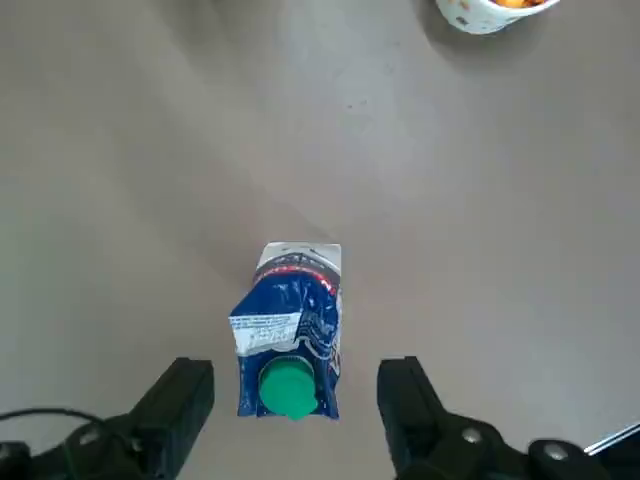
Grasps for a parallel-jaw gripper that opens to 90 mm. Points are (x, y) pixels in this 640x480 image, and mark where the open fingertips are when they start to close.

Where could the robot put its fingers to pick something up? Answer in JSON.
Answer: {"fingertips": [[227, 339], [349, 340]]}

